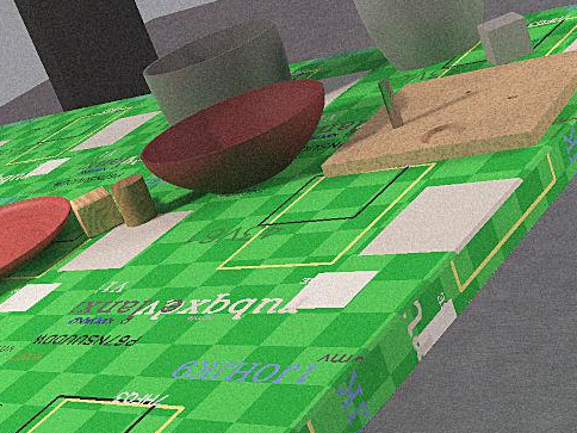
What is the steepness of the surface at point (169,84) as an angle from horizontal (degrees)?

88°

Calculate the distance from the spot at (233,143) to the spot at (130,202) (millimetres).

109 mm

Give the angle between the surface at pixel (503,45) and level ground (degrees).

90°

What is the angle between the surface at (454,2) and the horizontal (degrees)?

81°

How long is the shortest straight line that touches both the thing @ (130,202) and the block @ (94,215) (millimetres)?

4 mm

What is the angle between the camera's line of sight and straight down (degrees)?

71°

